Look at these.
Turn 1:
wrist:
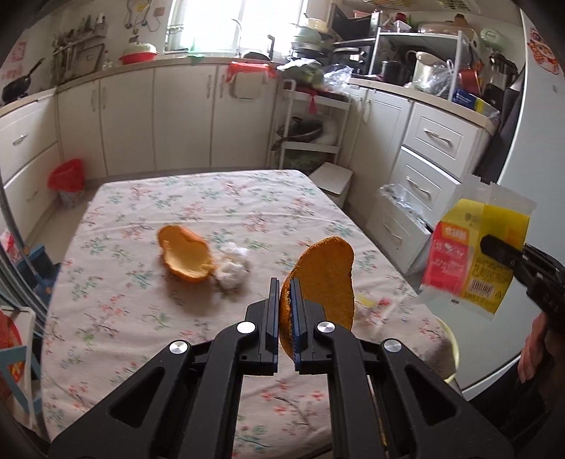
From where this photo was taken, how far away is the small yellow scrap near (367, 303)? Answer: The small yellow scrap near (367, 303) sits about 247 millimetres away.
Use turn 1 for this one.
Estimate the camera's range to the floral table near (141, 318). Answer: 184 millimetres from the camera.
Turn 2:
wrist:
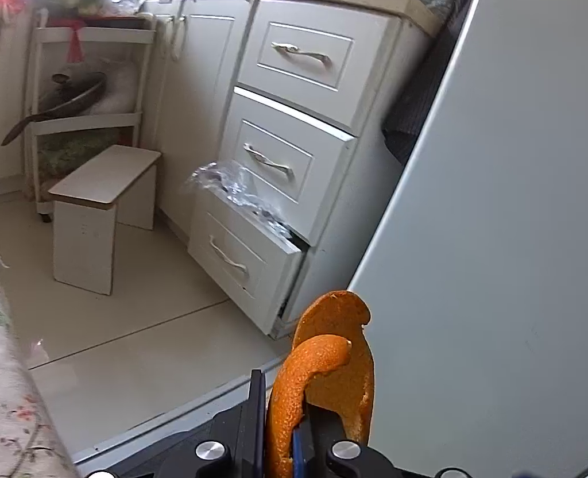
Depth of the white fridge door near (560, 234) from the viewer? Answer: 256 millimetres or so.
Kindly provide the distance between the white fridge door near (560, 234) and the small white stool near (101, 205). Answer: That's roughly 769 millimetres.
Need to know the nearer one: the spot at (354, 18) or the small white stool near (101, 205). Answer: The closer one is the spot at (354, 18).
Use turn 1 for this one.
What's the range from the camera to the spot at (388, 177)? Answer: It's about 901 millimetres away.
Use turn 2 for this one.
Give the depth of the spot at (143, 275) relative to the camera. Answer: About 883 millimetres from the camera.
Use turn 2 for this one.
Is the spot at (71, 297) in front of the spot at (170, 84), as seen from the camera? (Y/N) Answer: Y.
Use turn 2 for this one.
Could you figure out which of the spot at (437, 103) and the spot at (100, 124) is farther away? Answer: The spot at (100, 124) is deeper.
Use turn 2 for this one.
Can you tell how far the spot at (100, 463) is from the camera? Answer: 445 millimetres, roughly.
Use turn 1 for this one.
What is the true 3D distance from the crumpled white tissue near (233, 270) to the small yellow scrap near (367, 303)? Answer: About 169 millimetres.
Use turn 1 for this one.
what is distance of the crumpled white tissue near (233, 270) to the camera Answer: The crumpled white tissue near (233, 270) sits about 242 millimetres away.
